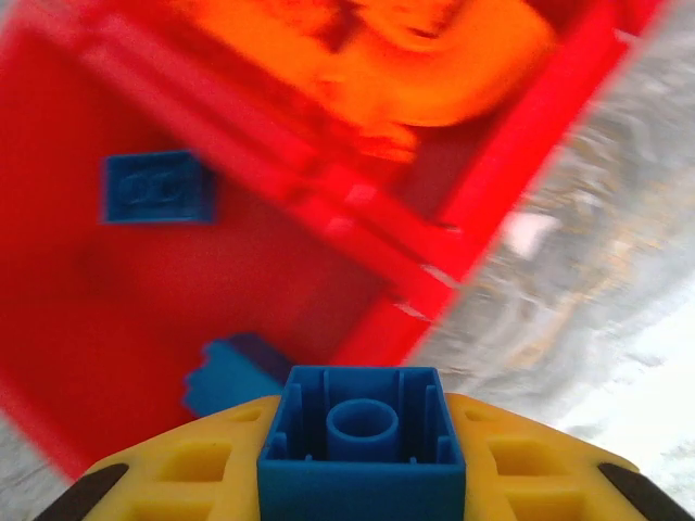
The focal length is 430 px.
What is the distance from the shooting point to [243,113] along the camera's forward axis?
0.406 ft

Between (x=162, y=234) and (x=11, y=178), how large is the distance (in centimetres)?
6.4

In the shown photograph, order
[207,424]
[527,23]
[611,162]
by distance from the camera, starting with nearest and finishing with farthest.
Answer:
[207,424] → [527,23] → [611,162]

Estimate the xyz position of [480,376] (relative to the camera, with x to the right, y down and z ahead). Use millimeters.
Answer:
(56, 50, 185)

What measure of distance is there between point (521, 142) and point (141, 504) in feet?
0.462

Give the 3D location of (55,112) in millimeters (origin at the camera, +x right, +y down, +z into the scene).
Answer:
(-117, -59, 166)

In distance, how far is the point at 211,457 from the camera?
6.5 cm

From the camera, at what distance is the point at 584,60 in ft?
0.455

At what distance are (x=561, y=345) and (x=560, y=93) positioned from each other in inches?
3.97

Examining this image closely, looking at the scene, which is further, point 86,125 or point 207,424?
point 86,125

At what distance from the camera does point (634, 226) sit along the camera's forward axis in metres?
0.174

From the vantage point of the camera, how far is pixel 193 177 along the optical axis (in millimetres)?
192

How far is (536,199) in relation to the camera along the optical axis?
182mm

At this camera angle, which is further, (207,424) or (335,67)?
(335,67)

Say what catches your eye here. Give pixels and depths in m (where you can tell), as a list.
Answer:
- blue brick [361, 435]
- red tray [273, 262]: 0.203 m

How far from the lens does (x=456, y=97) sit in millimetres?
166

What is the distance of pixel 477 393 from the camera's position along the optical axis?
185 millimetres

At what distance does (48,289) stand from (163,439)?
0.170m
